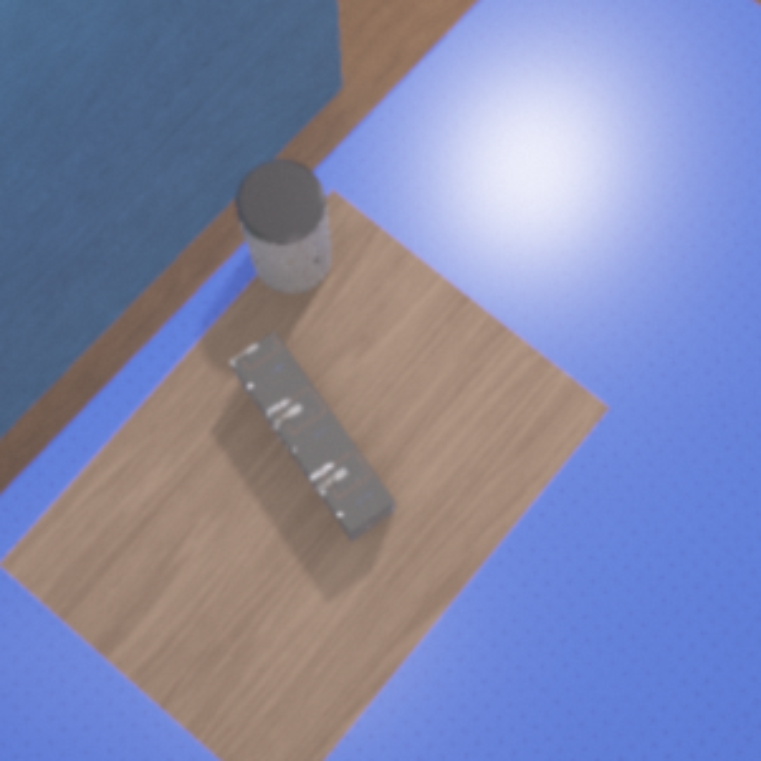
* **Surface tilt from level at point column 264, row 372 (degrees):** 0
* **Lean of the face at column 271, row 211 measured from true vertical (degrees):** 90
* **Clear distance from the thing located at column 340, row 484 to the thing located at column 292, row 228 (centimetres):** 5
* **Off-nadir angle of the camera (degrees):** 13
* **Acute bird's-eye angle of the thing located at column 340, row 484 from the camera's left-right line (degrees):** 55
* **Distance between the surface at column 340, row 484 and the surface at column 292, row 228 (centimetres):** 19
